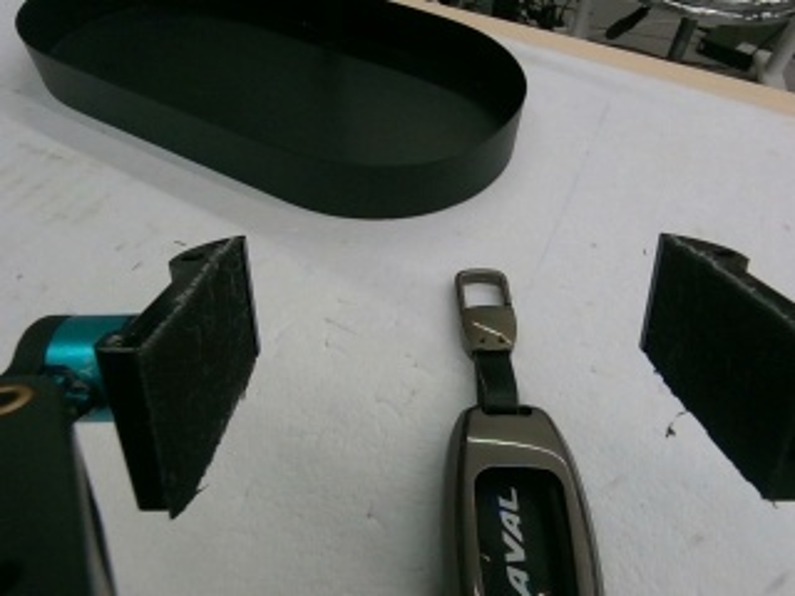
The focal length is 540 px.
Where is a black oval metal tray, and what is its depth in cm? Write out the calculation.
Location: (346, 100)
Edge pixels: (80, 109), (520, 109)
Apparent size = 520 - 80 = 440 px
Physical size ≈ 23.0 cm
Distance from the camera = focal length * physical size / apparent size = 540 * 23.0 / 440 = 28.2 cm
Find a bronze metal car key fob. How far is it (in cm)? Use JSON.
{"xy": [517, 527], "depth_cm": 14.5}
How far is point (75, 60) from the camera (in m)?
0.323
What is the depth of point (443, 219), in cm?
24.4
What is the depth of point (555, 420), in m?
0.181
